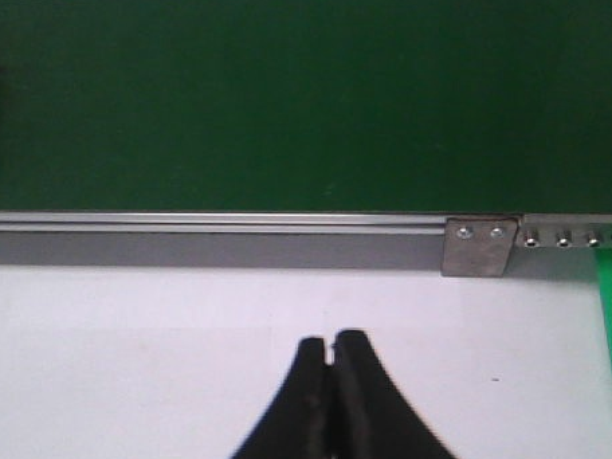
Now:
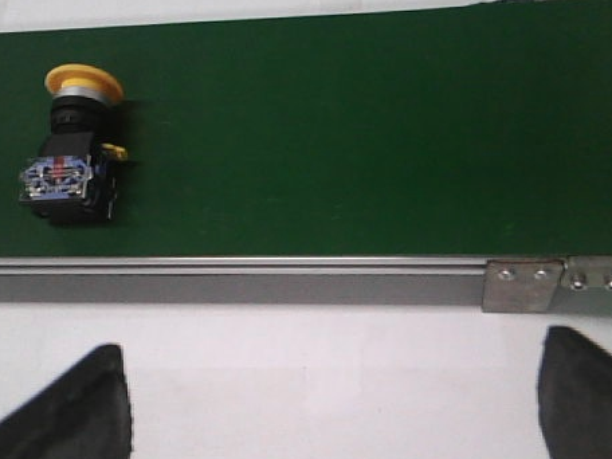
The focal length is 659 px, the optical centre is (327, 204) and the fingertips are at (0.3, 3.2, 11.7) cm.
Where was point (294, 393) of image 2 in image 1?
[259, 351]
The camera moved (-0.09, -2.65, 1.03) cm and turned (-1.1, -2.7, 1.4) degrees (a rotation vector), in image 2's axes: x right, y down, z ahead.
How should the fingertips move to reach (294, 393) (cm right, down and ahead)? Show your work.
Match in image 1: (259, 351)
Lens distortion: small
Without the rotation = (259, 351) rotated by (1.1, 2.7, -1.4) degrees = (294, 338)
Shift in y = 338 - 393 = -55 px
Pixels from centre = 338 - 204 = 134 px
Depth = (focal length * move down - pixels from centre * move ahead) / shift = (659 * (-2.65) - 134 * 1.03) / (-55) = (-1746.35 - 138.02) / (-55) = -1884.37 / (-55) = 34.3 cm
Right of the camera = (x - centre x) * depth / focal length = (294 - 327) * 34.3 / 659 = -1.7 cm
Down from the camera = (y - centre y) * depth / focal length = (393 - 204) * 34.3 / 659 = 9.8 cm
From the fingertips = (right, down, depth) - fingertips = (-1.7, 9.8, 34.3) - (0.3, 3.2, 11.7) = (-2.0, 6.6, 22.6) cm
If I closed now, would that point be between the fingertips? no
